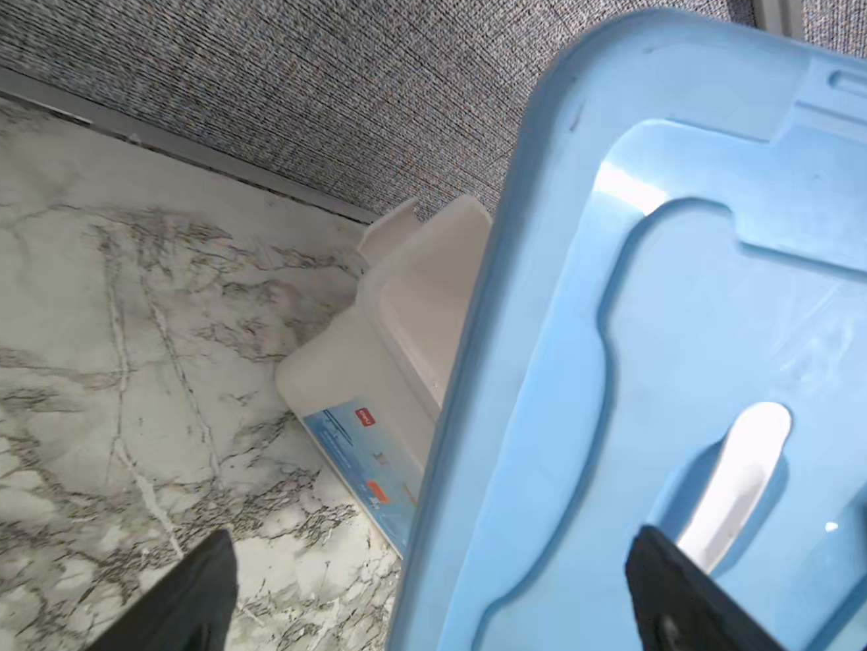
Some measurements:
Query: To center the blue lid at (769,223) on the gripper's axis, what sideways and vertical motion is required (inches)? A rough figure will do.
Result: To center the blue lid at (769,223) on the tool axis, the gripper moves 4 inches to the right and 2 inches up.
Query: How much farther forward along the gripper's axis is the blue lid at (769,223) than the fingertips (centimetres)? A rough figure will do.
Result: Looks like 5 centimetres.
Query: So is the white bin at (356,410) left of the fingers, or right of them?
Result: Left!
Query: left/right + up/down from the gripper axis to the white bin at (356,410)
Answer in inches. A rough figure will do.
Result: It's 2 inches to the left and 6 inches down.
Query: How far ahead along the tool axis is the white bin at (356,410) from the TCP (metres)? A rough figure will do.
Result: Close to 0.22 metres.
